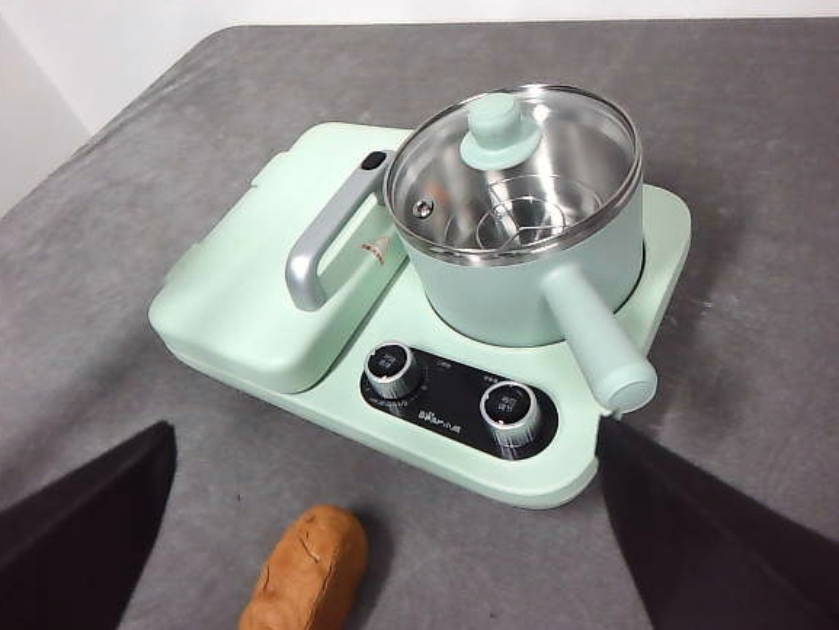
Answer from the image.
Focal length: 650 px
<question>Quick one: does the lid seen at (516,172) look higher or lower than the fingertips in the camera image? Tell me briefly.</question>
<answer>In the camera image, the lid seen at (516,172) appears higher than the fingertips.</answer>
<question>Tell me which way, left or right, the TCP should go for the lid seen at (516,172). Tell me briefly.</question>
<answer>Easy: right.</answer>
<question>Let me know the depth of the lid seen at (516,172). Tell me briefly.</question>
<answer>Looks like 16.3 in.</answer>
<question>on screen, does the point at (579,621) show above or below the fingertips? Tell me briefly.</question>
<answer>In the picture, the point at (579,621) is below the fingertips.</answer>
